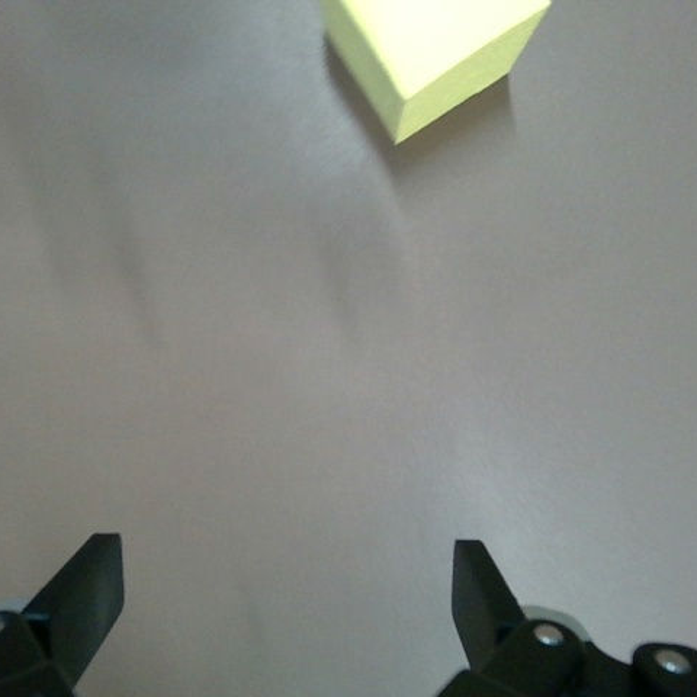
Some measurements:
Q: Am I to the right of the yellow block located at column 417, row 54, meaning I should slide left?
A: no
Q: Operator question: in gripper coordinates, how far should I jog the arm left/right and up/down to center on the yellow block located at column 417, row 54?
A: right by 4.4 centimeters and up by 16.7 centimeters
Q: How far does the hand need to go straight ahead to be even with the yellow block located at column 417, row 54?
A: about 5.2 centimeters
